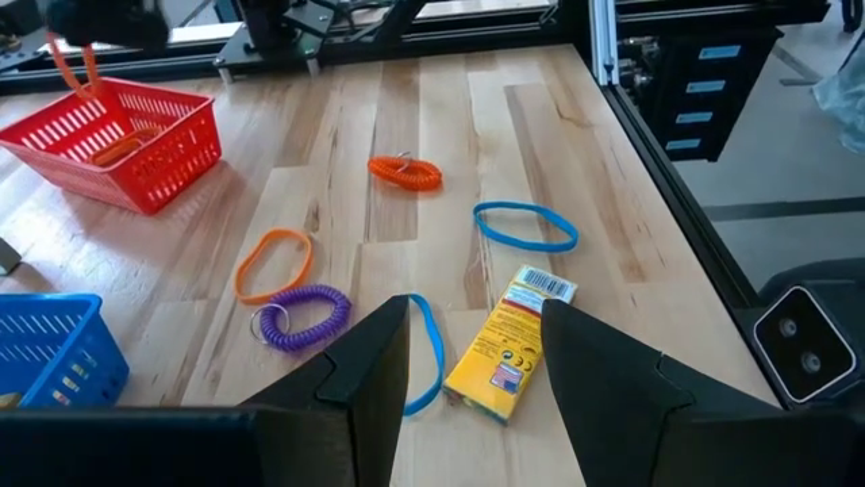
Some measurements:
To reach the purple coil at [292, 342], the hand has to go left.
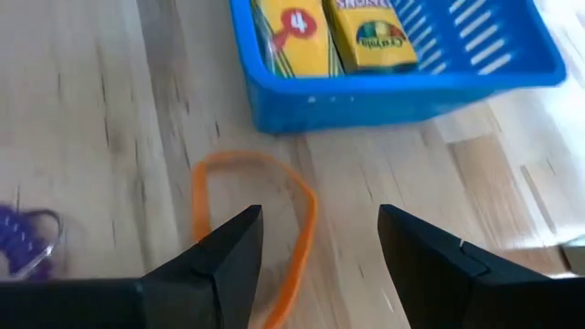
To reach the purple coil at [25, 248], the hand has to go left.
